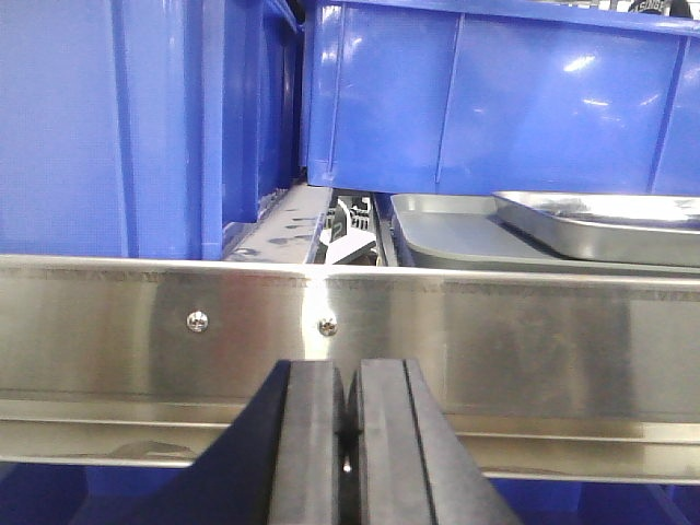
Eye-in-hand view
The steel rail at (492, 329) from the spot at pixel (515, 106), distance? Estimated: 311 mm.
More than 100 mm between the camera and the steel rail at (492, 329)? yes
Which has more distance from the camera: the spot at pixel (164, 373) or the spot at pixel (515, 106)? It's the spot at pixel (515, 106).
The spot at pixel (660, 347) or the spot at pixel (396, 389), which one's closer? The spot at pixel (396, 389), it seems.
